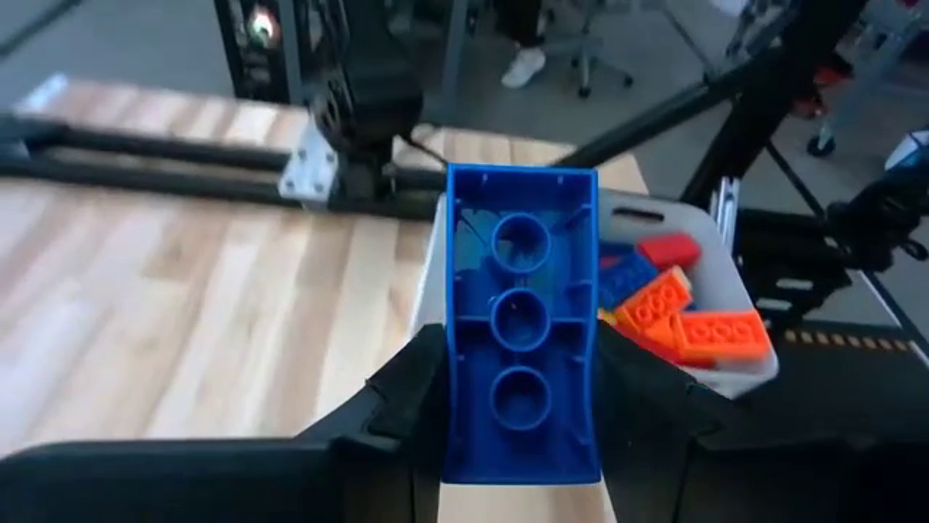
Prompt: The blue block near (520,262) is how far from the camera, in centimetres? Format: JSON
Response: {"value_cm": 11}

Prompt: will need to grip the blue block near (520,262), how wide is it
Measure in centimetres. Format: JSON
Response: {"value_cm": 3}

